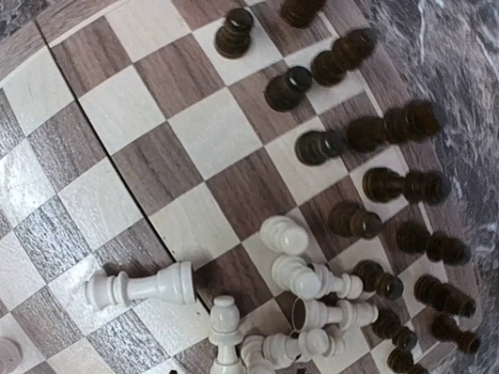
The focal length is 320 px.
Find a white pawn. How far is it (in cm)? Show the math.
Location: (228, 371)
Edge pixels: (212, 343), (242, 341)
Size in the image = √((242 - 212)² + (343 - 341)²) = 30 px
Actual size ≈ 1.3 cm
Depth = focal length · actual size / size in the image = 320 · 1.3 / 30 = 13.9 cm
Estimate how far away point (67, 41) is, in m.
0.116
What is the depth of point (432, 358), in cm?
16.8
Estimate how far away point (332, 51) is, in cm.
11.2
